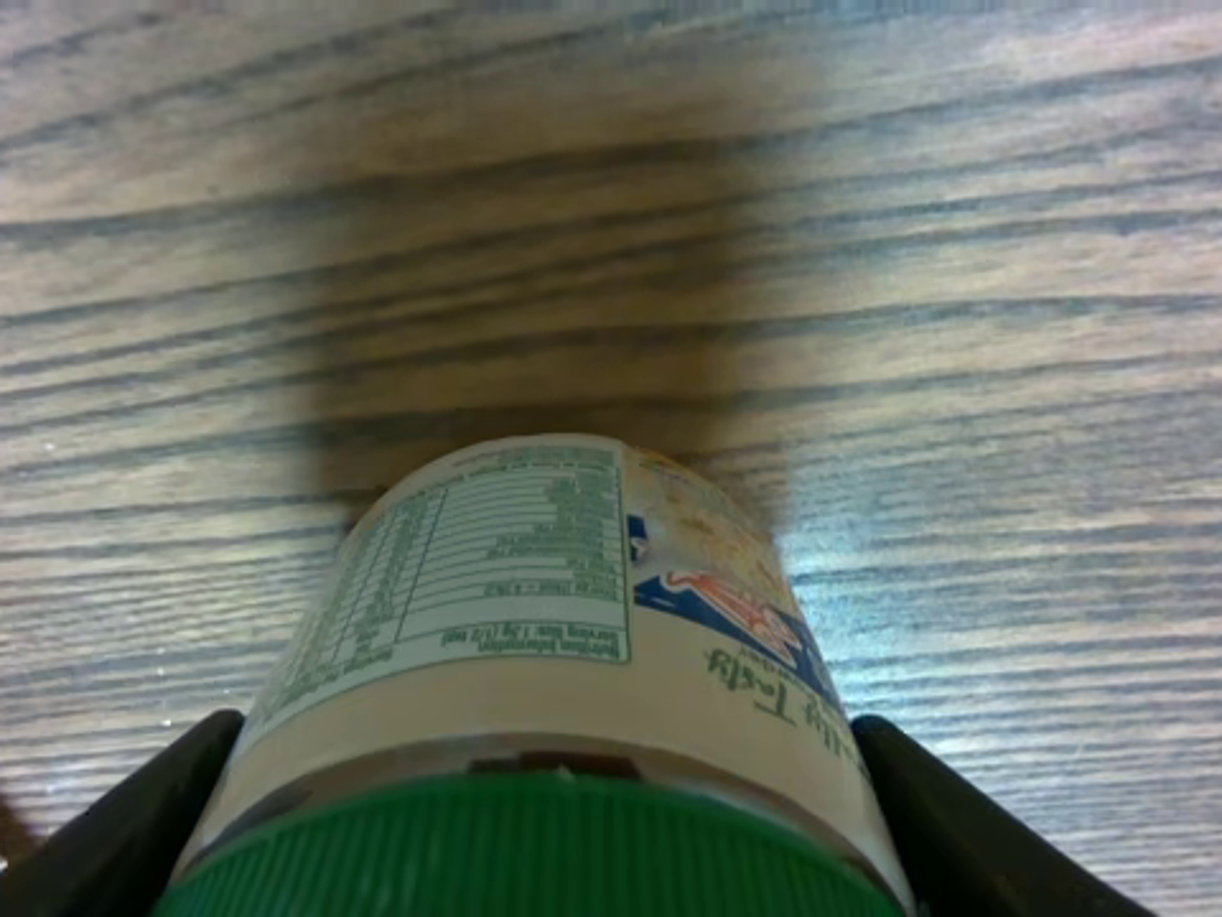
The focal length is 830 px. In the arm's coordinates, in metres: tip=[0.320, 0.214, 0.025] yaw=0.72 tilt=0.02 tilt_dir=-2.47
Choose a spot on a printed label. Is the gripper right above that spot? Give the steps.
Printed label: pixel (556, 625)
Going straight down, the gripper lands at: (574, 601)
Error right in the picture ≈ 0.000 m
Error up in the picture ≈ 0.027 m (measured parallel to the ground, though from here the point appears below the landing spot)
Picture right, in the arm's axes = (cos(yaw), sin(yaw)) = (cos(0.72), sin(0.72)) = (0.752, 0.659)
Picture up, in the arm's axes = (-sin(yaw), cos(yaw)) = (-0.659, 0.752)
Move = error right · picture right + error up · picture up = 0.000 · (0.752, 0.659) + 0.027 · (-0.659, 0.752) = (-0.018, 0.020) m
Goal = tip + move = (0.320, 0.214) + (-0.018, 0.020) = (0.302, 0.234) m
Length of the move = √((-0.018)² + 0.020²) = 0.027 m
Lined up (within 0.02 m)? 0.027 ≥ 0.02, so no
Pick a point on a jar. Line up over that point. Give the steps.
Jar: pixel (556, 854)
Going straight down, the gripper lands at: (574, 601)
Error right in the picture ≈ 0.000 m
Error up in the picture ≈ 0.025 m (measured parallel to the ground, though from here the point appears below the landing spot)
Picture right, in the arm's axes = (cos(yaw), sin(yaw)) = (cos(0.72), sin(0.72)) = (0.752, 0.659)
Picture up, in the arm's axes = (-sin(yaw), cos(yaw)) = (-0.659, 0.752)
Move = error right · picture right + error up · picture up = 0.000 · (0.752, 0.659) + 0.025 · (-0.659, 0.752) = (-0.016, 0.019) m
Goal = tip + move = (0.320, 0.214) + (-0.016, 0.019) = (0.304, 0.233) m
Length of the move = √((-0.016)² + 0.019²) = 0.025 m
Lined up already (within 0.02 m)? 0.025 ≥ 0.02, so no
